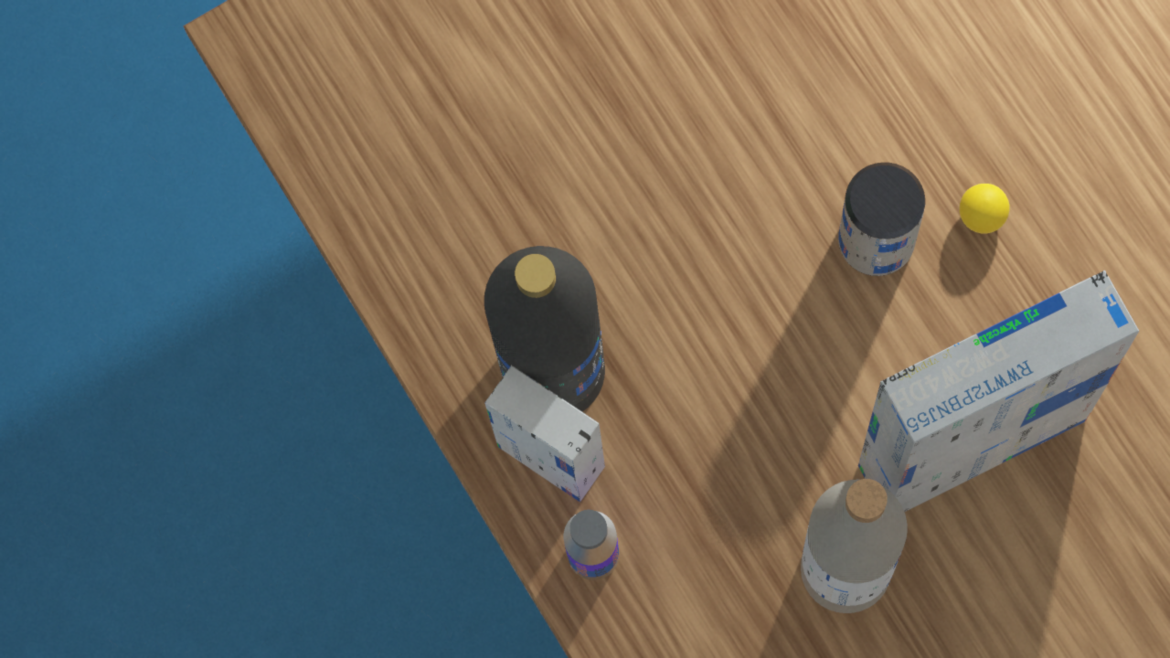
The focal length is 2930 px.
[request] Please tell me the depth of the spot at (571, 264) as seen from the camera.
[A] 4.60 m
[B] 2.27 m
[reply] [B] 2.27 m
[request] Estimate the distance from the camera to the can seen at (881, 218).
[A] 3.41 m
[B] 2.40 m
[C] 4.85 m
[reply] [B] 2.40 m
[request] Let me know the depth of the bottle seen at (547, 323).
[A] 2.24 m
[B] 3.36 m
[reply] [A] 2.24 m
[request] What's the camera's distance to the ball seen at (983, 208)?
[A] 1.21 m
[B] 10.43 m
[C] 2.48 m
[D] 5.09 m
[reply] [C] 2.48 m
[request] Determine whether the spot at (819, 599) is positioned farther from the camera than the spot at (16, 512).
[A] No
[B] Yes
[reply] [A] No
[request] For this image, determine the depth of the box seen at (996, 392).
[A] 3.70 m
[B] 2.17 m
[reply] [B] 2.17 m
